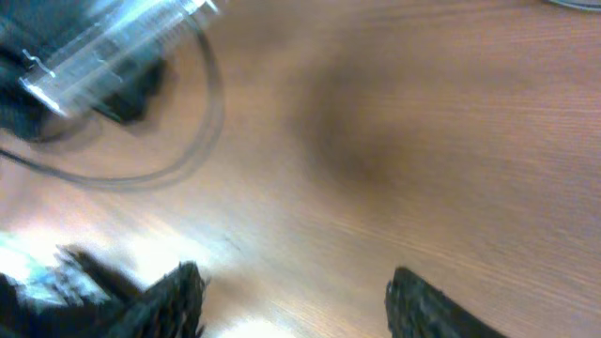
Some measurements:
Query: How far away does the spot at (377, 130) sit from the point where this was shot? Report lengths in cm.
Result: 24
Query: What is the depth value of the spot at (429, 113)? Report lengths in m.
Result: 0.22
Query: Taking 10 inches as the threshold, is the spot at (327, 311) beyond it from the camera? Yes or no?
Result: no
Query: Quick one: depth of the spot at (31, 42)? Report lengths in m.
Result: 0.12
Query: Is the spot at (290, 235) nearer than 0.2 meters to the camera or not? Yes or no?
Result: no
